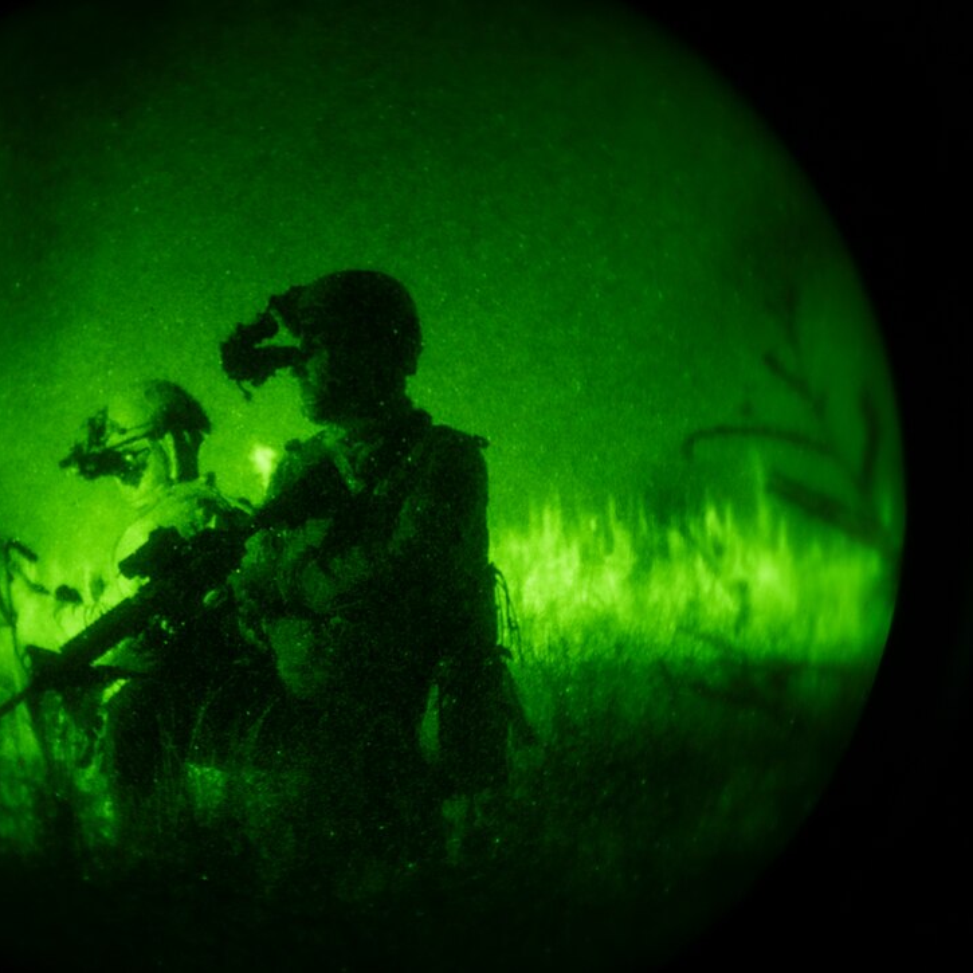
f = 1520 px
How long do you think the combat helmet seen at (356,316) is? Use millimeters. 262 mm
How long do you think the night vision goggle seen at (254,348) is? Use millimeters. 201 mm
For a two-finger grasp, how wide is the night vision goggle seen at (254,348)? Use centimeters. 12.5 cm
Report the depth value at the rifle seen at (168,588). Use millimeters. 2659 mm
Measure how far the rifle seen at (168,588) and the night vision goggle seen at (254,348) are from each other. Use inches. 17.7 in
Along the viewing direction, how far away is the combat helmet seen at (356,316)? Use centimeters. 270.9 cm
